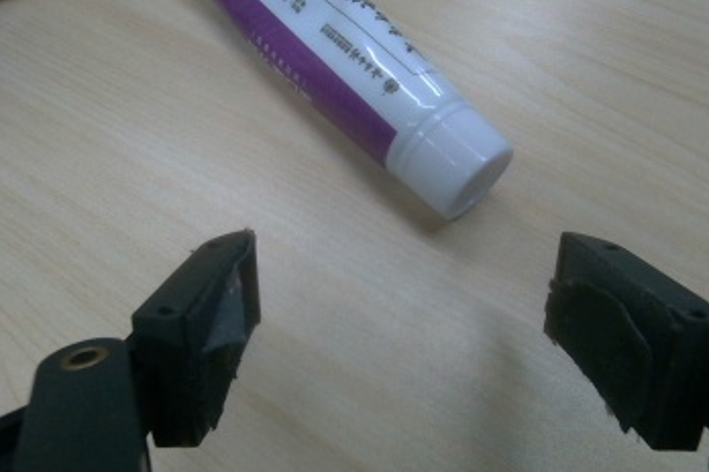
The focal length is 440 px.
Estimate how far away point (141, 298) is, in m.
0.125
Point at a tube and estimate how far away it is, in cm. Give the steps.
Location: (320, 33)
Opposite edges: (323, 111), (401, 33)
Size in the image = sqrt((401 - 323)**2 + (111 - 33)**2) = 110 px
Actual size ~ 3.2 cm
Depth = focal length * actual size / size in the image = 440 * 3.2 / 110 = 12.8 cm
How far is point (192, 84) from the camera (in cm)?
16.0
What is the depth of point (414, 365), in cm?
11.8
